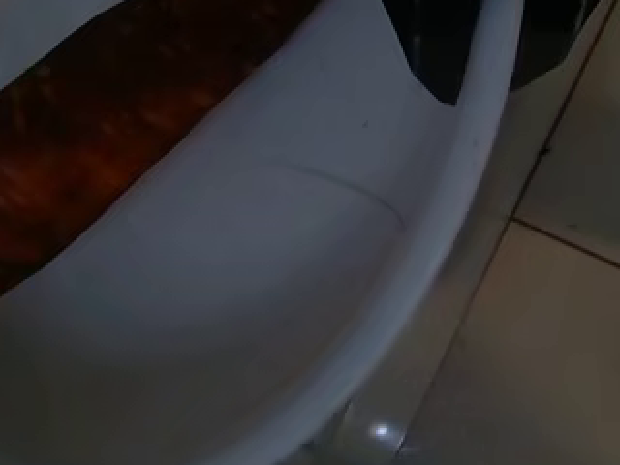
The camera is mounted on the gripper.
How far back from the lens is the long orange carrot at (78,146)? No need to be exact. 115 millimeters
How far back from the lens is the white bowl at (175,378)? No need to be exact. 120 millimeters
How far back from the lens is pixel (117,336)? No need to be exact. 130 millimeters
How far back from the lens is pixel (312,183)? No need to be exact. 120 millimeters
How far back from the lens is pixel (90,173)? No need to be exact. 122 millimeters
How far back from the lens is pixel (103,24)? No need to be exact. 115 millimeters
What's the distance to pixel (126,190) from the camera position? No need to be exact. 133 millimeters
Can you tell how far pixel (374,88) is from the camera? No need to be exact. 113 millimeters
